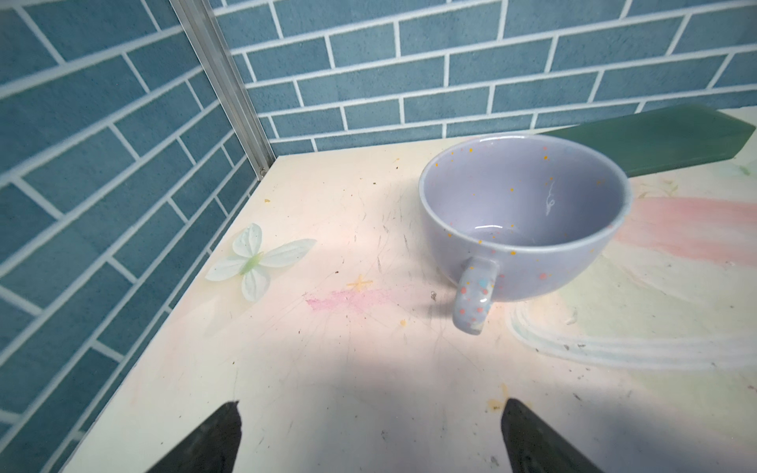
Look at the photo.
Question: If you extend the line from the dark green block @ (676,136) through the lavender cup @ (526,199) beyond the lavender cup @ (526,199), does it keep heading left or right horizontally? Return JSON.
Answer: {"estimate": "left"}

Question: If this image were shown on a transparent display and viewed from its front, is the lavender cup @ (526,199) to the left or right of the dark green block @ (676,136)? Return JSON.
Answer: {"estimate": "left"}

